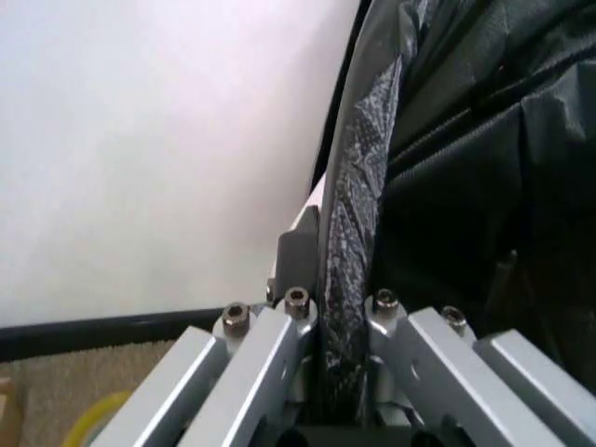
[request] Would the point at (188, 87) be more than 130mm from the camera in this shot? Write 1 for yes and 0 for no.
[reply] 1
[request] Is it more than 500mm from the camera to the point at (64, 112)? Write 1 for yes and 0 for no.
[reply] 0
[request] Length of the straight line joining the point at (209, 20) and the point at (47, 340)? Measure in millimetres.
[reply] 388
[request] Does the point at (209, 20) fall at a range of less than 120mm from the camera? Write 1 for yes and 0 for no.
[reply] 0
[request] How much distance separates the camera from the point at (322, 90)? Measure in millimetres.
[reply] 332
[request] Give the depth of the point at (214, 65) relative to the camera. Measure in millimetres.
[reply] 283
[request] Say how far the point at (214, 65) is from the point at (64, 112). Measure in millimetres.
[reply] 136
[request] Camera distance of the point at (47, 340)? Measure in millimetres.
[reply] 404
